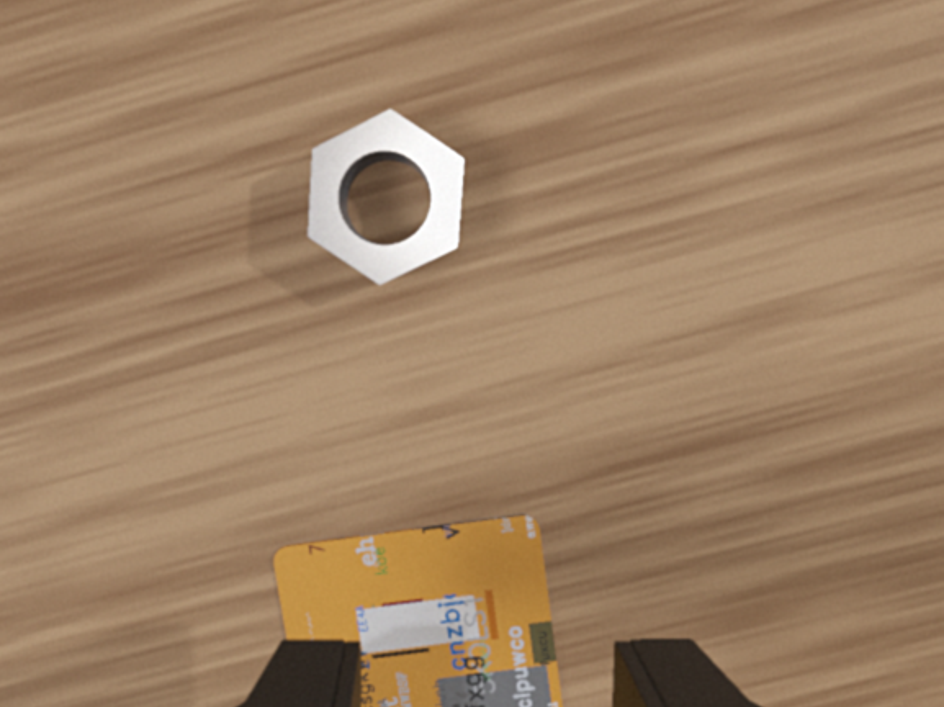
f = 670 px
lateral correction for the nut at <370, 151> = left
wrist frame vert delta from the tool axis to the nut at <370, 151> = up: 83 millimeters
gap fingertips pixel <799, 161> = 109 millimeters
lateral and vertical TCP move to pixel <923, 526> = right: 90 millimeters / up: 12 millimeters
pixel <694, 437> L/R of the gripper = right
